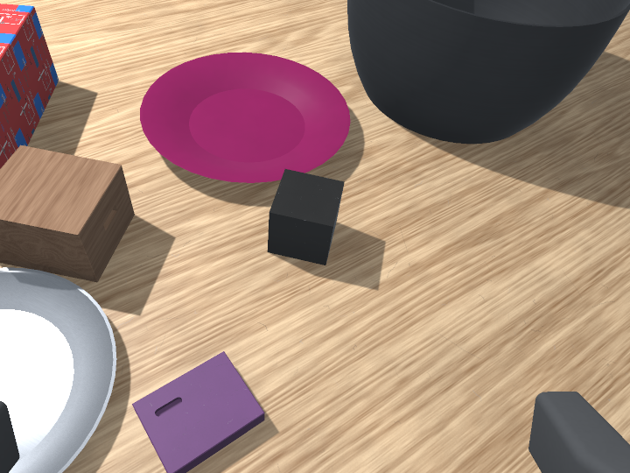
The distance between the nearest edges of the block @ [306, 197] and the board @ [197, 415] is 0.10m.
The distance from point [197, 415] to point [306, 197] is 0.17m.
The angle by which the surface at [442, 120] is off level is 68 deg.
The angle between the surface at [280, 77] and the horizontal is 23 deg.
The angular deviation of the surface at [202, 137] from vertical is 90 deg.
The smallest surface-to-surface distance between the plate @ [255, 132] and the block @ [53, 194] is 0.05m.
